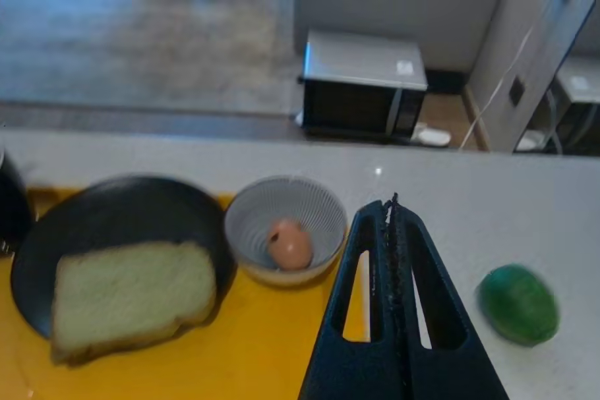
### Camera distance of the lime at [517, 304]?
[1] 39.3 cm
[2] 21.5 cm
[1] 39.3 cm

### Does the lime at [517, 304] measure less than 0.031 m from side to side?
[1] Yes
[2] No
[2] No

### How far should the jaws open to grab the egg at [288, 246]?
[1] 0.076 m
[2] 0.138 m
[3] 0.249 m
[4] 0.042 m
[4] 0.042 m

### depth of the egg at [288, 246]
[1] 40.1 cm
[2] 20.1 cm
[1] 40.1 cm

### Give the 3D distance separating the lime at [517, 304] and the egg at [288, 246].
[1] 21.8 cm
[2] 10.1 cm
[1] 21.8 cm

